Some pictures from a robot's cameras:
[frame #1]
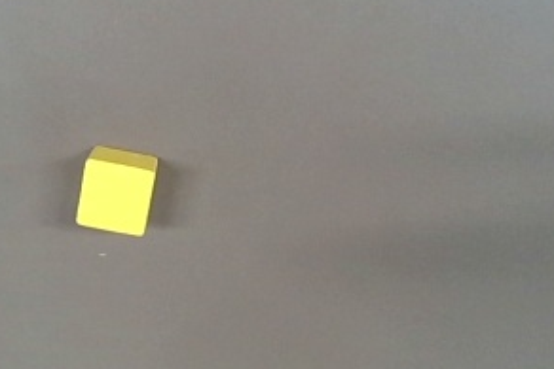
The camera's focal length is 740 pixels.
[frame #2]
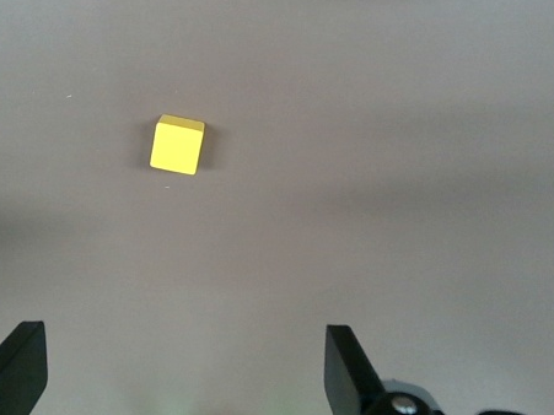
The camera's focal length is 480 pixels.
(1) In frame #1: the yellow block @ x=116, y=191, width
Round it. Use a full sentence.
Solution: The yellow block @ x=116, y=191 is roughly 0.05 m across.
